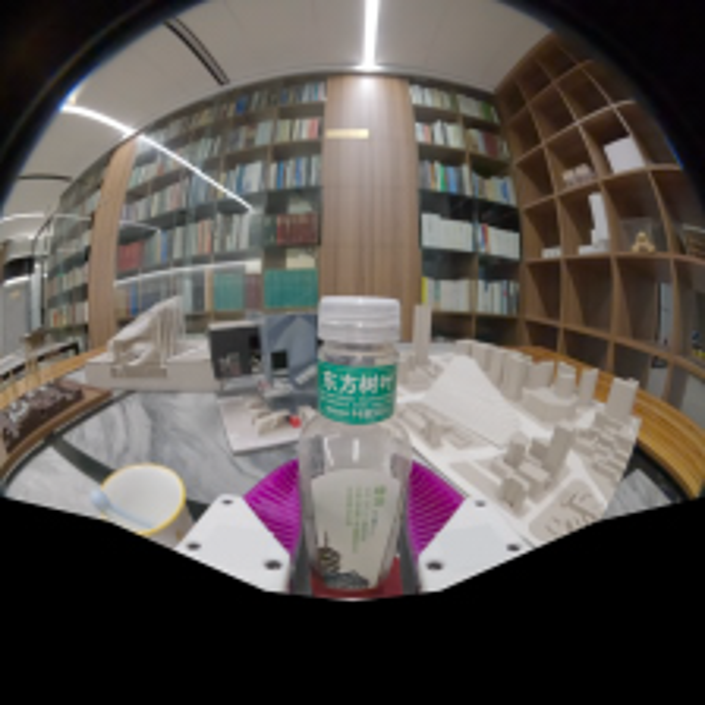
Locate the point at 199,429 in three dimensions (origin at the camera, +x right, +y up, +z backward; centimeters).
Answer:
(-29.5, -15.0, -45.6)

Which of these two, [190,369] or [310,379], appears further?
[190,369]

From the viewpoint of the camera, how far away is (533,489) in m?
0.265

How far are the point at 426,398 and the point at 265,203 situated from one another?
2026 millimetres

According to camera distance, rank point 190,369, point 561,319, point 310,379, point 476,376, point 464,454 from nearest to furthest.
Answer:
point 464,454 → point 310,379 → point 476,376 → point 190,369 → point 561,319

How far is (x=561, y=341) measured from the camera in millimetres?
1547

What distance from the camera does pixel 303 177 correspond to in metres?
1.841

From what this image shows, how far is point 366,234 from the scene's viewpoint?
76.31 inches

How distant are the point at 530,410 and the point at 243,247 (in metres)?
2.163

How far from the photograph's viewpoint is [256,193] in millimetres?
1867

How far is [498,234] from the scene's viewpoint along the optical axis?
191.8 centimetres

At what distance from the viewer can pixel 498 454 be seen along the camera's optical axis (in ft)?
1.234

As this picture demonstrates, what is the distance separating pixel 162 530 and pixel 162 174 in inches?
120.28

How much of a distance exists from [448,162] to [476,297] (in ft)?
4.347

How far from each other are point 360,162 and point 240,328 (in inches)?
78.11

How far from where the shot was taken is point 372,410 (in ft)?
0.380

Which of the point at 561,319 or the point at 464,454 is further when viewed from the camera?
the point at 561,319

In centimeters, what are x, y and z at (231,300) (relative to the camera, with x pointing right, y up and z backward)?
(-99.4, 41.7, -207.2)

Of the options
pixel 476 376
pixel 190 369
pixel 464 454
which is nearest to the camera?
pixel 464 454

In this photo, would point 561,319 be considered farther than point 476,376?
Yes

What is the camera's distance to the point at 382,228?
1.926m

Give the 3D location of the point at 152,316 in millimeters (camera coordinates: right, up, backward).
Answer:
(-562, 99, -615)

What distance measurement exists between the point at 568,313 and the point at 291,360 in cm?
194.0
